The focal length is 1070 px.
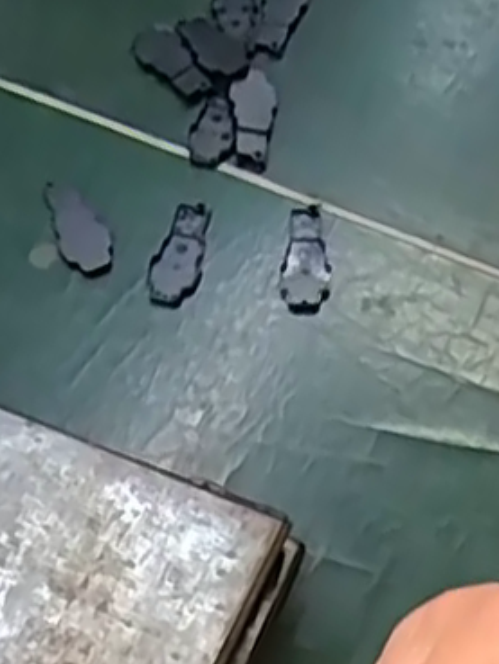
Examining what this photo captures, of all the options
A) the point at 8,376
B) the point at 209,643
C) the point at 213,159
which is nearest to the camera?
the point at 209,643

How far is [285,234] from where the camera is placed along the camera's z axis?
35.3 centimetres

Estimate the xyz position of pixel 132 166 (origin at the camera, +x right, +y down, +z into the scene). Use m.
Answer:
(-0.041, -0.057, 0.377)

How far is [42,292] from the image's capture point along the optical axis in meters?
0.348

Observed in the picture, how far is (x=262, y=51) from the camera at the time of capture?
401 millimetres

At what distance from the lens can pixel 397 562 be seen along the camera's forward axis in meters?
0.292

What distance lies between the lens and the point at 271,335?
0.336m

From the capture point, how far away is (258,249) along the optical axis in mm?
351

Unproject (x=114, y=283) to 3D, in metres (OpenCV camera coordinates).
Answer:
(-0.044, -0.015, 0.348)

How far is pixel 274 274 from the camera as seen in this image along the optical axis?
347 millimetres

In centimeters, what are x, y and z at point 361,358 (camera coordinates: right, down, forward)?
(3.4, 0.8, 32.7)

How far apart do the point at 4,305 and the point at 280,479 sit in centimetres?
10.8

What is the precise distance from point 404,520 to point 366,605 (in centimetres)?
2.8

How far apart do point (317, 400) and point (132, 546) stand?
0.302ft

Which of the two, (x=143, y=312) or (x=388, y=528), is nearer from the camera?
(x=388, y=528)

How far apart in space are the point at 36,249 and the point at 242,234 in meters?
0.068

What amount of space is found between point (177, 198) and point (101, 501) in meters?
0.140

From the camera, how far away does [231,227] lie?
0.357 metres

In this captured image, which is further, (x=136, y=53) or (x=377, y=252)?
(x=136, y=53)

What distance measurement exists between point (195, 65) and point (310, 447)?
157 millimetres

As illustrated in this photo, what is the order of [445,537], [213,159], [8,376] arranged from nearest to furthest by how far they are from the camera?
[445,537]
[8,376]
[213,159]

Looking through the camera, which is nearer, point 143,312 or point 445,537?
point 445,537

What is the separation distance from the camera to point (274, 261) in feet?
1.143
